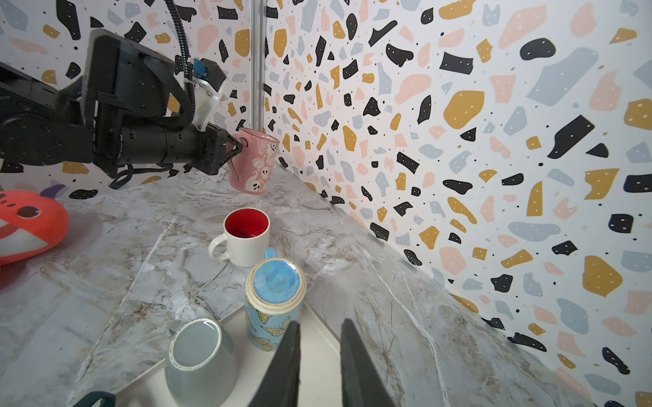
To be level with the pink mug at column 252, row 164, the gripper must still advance 0.388 m.
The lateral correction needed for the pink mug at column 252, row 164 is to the left.
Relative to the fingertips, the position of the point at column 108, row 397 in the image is lower.
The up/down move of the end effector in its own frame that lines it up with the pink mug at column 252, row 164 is 0.057 m down.
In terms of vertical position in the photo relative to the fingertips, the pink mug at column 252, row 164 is further up.
